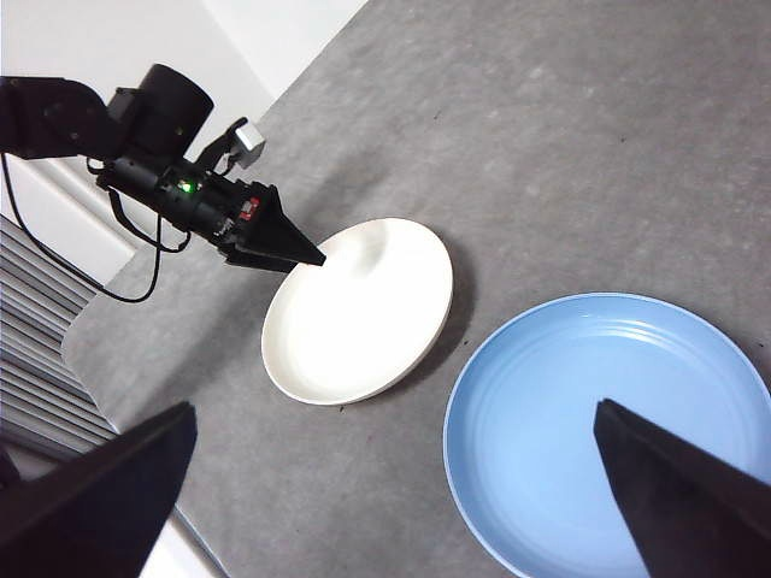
To line up with the white plate at (352, 322), the gripper should sidestep left.
In this shot, the vertical image direction of the white plate at (352, 322) with respect to the blue plate at (525, 475) is up.
From the camera's view, relative to the blue plate at (525, 475), the white plate at (352, 322) is on the left.
